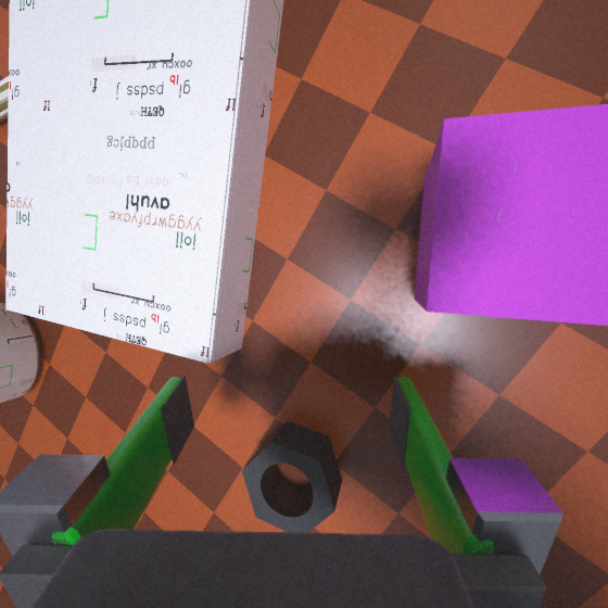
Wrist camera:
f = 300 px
The nut at pixel <287, 495> appears at a camera distance of 14.3 cm.
For the spot at pixel <480, 36> versus the spot at pixel <341, 518>, closer to the camera is the spot at pixel <480, 36>.
The block at pixel <518, 217> appears at a camera distance of 7.3 cm.
The distance between the lens and the book at pixel <138, 165> is 12.8 cm.
Measured from the camera, the spot at pixel <110, 389> is 18.3 cm away.
The camera's distance to the spot at pixel <347, 355> comes out to 13.8 cm.
The distance of the book at pixel <138, 165> from the nut at pixel <287, 495> is about 16.6 cm.
From the spot at pixel <347, 355> to the spot at pixel <341, 518> it is 8.2 cm.
